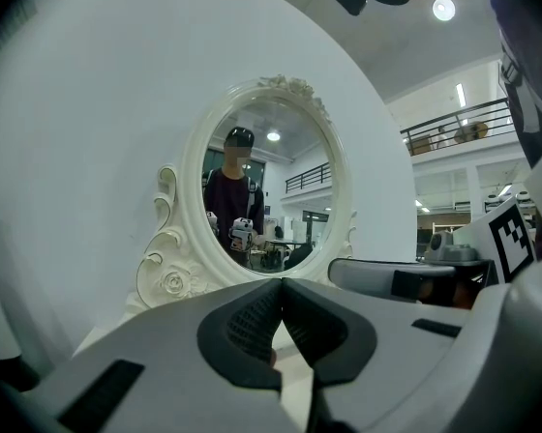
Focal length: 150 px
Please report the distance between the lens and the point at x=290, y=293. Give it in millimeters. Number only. 96
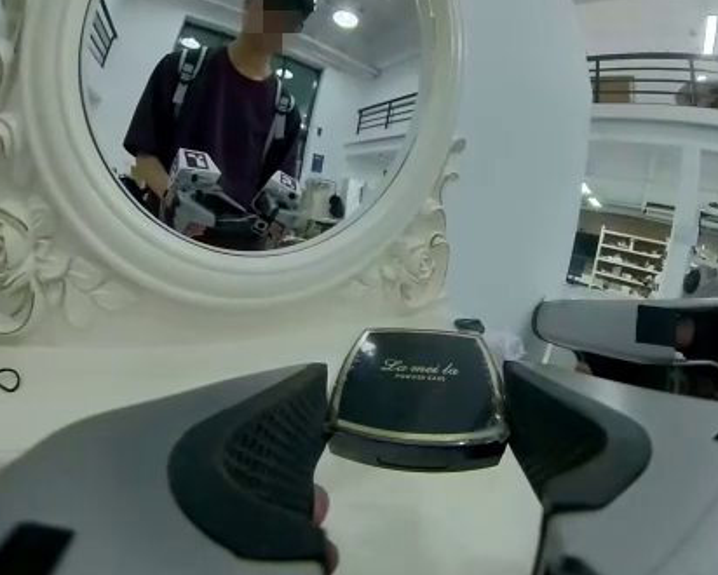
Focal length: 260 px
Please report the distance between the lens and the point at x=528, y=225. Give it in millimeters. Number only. 713
